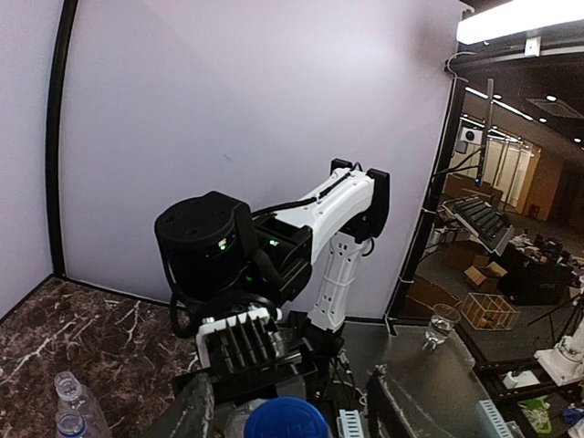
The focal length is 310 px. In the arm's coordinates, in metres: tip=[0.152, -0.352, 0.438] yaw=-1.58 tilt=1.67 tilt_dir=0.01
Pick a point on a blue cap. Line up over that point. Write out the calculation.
Blue cap: pixel (286, 417)
Going straight down, the gripper lands at: (285, 407)
Error right in the picture ≈ 0.001 m
Error up in the picture ≈ -0.003 m
Picture right, in the arm's axes = (cos(yaw), sin(yaw)) = (cos(-1.58), sin(-1.58)) = (-0.009, -1.000)
Picture up, in the arm's axes = (-sin(yaw), cos(yaw)) = (1.000, -0.009)
Move = error right · picture right + error up · picture up = 0.001 · (-0.009, -1.000) + (-0.003) · (1.000, -0.009) = (-0.003, -0.001) m
Goal = tip + move = (0.152, -0.352) + (-0.003, -0.001) = (0.149, -0.353) m
Distance to move = √((-0.003)² + (-0.001)²) = 0.003 m
Lined up already (within 0.02 m)? 0.003 < 0.02, so yes
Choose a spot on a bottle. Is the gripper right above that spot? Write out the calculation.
Bottle: pixel (76, 397)
Going straight down, the gripper lands at: (285, 407)
Error right in the picture ≈ -0.209 m
Error up in the picture ≈ 0.118 m
Picture right, in the arm's axes = (cos(yaw), sin(yaw)) = (cos(-1.58), sin(-1.58)) = (-0.009, -1.000)
Picture up, in the arm's axes = (-sin(yaw), cos(yaw)) = (1.000, -0.009)
Move = error right · picture right + error up · picture up = -0.209 · (-0.009, -1.000) + 0.118 · (1.000, -0.009) = (0.120, 0.208) m
Goal = tip + move = (0.152, -0.352) + (0.120, 0.208) = (0.272, -0.144) m
Distance to move = √(0.120² + 0.208²) = 0.240 m
Lined up (within 0.02 m)? 0.240 ≥ 0.02, so no
